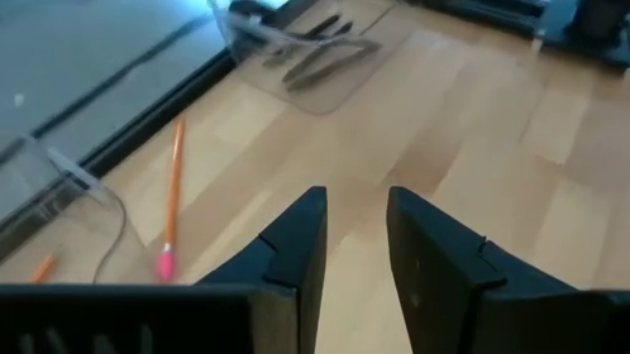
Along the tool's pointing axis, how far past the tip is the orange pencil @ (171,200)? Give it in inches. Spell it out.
Ten inches
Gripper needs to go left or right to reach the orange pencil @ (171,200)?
Left
